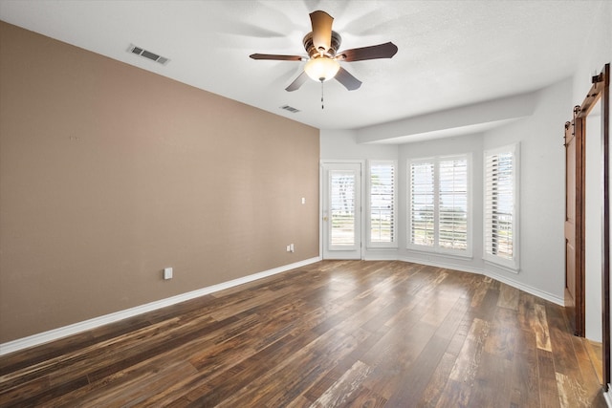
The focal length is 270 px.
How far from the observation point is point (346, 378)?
1.98 meters

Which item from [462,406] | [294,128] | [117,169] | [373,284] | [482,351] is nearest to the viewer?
[462,406]

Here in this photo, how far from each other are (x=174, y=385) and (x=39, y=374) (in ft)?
3.63

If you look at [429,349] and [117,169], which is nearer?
[429,349]

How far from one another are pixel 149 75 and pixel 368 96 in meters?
2.84

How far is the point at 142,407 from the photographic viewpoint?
67.7 inches

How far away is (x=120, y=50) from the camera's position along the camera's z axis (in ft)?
9.03

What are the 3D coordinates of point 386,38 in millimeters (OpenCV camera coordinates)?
(750, -1536, 2518)

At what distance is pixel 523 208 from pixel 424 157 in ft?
6.41

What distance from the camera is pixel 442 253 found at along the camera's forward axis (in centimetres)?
516

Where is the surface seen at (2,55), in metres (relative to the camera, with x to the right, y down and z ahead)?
(-2.58, -1.26, 2.31)

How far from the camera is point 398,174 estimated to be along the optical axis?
18.9 feet

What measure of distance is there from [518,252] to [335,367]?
137 inches

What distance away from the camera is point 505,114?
392 cm

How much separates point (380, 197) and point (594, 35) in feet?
12.3

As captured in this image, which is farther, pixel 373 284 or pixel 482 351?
pixel 373 284

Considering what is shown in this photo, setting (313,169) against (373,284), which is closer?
(373,284)

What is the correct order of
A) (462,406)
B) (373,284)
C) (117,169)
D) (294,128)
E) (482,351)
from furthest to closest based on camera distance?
(294,128) → (373,284) → (117,169) → (482,351) → (462,406)

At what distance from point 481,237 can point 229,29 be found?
16.1 feet

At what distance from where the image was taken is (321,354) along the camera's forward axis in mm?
2291

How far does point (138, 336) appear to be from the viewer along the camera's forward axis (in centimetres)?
261

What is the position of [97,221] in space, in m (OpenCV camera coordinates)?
(-2.17, 0.18, 2.82)

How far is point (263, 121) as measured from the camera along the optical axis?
457 centimetres
